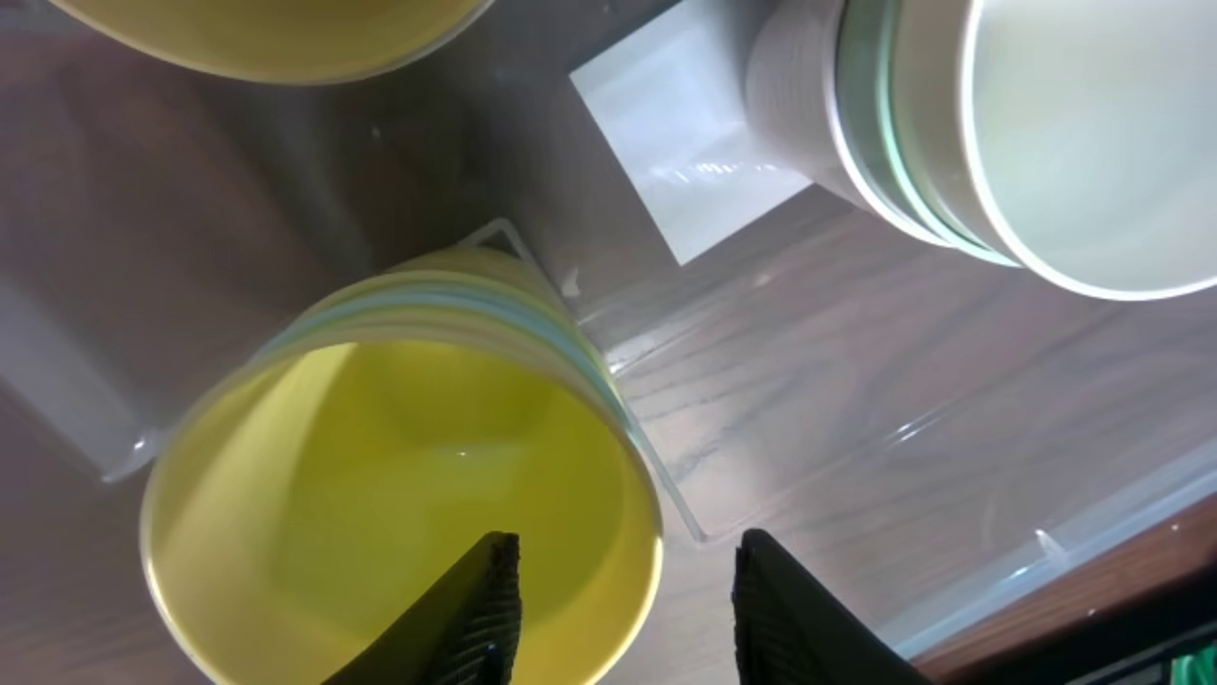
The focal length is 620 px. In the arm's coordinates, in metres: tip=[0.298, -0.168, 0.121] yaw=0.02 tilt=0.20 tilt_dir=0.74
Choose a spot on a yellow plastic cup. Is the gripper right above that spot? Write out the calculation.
Yellow plastic cup: pixel (272, 40)
Spot straight below the gripper: (554, 322)
Offset right in the image ≈ -0.061 m
Offset up in the image ≈ 0.082 m
Image right, in the arm's axes = (cos(yaw), sin(yaw)) = (cos(0.02), sin(0.02)) = (1.000, 0.020)
Image up, in the arm's axes = (-sin(yaw), cos(yaw)) = (-0.020, 1.000)
Move = offset right · image right + offset up · image up = -0.061 · (1.000, 0.020) + 0.082 · (-0.020, 1.000) = (-0.063, 0.081) m
Goal = tip + move = (0.298, -0.168) + (-0.063, 0.081) = (0.235, -0.087) m
Length of the move = √((-0.063)² + 0.081²) = 0.103 m
Lined up (within 0.02 m)? 0.103 ≥ 0.02, so no
